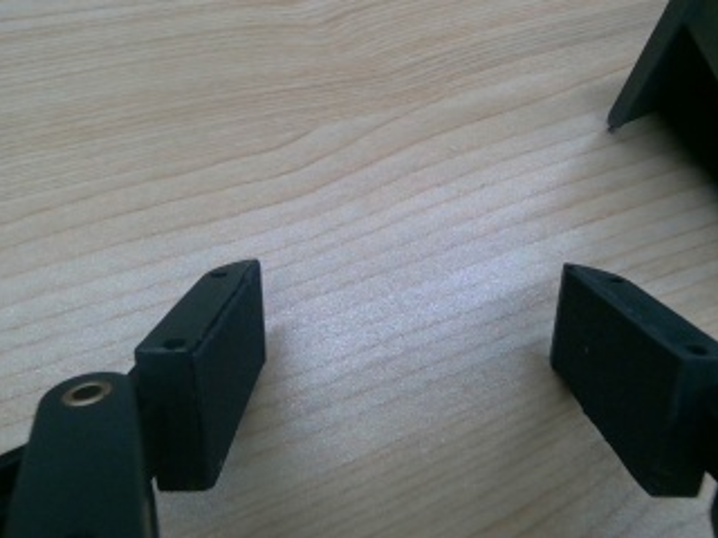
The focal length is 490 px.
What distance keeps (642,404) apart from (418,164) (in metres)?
0.088

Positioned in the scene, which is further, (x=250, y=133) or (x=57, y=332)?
(x=250, y=133)

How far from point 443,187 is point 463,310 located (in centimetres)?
3.7

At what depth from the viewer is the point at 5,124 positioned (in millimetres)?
144

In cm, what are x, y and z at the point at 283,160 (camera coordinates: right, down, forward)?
(-2.1, -3.1, 13.7)

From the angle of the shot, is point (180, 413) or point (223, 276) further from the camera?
point (223, 276)

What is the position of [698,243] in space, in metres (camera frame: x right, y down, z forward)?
(0.088, -0.007, 0.124)

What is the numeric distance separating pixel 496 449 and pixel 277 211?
0.256 ft

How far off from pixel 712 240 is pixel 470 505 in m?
0.092

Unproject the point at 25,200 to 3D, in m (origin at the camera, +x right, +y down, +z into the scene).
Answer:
(-0.089, -0.018, 0.130)

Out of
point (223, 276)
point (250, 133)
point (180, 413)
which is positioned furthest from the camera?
point (250, 133)

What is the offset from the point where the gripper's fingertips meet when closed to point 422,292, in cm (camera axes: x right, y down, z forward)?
(0.5, -0.2, 0.4)

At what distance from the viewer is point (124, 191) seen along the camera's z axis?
0.433 ft

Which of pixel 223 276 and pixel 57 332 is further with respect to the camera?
pixel 57 332

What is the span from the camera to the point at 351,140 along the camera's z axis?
14.1 cm

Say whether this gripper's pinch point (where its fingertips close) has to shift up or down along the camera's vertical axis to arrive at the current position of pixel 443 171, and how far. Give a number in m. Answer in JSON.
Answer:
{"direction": "up", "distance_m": 0.035}

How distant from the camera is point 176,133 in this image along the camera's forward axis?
0.467ft

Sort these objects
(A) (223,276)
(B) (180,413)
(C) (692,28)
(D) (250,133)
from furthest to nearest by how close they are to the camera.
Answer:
(D) (250,133)
(C) (692,28)
(A) (223,276)
(B) (180,413)

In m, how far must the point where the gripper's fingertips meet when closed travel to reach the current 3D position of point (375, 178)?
0.039

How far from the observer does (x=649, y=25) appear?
0.546 ft

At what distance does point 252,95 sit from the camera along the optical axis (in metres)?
0.150

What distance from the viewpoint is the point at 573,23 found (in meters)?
0.167

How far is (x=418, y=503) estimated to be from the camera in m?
0.095

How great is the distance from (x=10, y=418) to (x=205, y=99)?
99mm

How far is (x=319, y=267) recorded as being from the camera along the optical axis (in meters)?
0.121

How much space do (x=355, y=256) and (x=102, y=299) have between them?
0.062m

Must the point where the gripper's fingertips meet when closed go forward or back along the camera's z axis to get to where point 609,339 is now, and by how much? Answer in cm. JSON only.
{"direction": "back", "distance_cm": 3.9}
